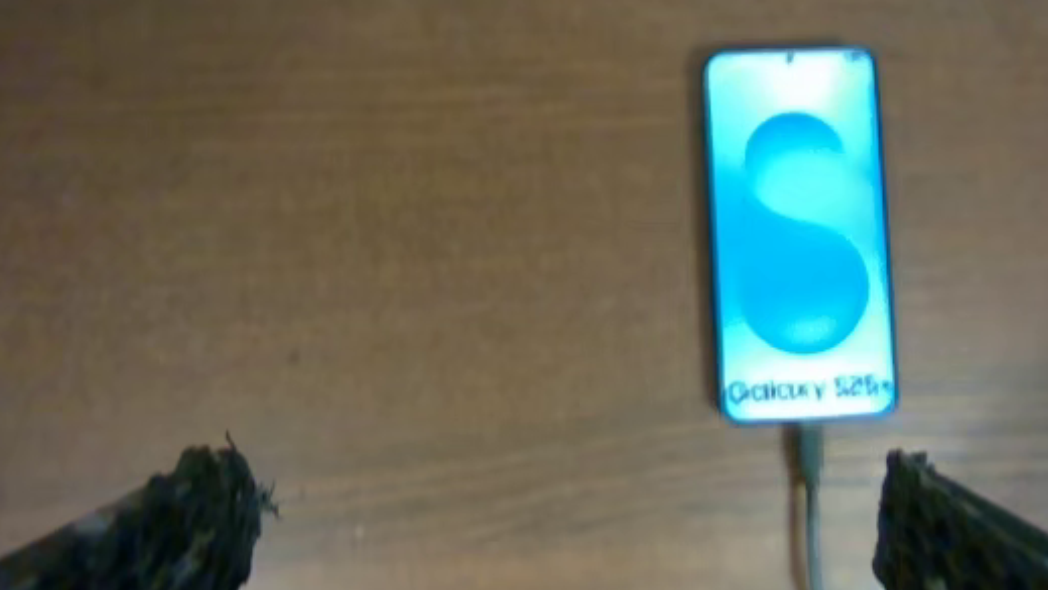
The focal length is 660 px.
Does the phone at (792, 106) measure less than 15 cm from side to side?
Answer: yes
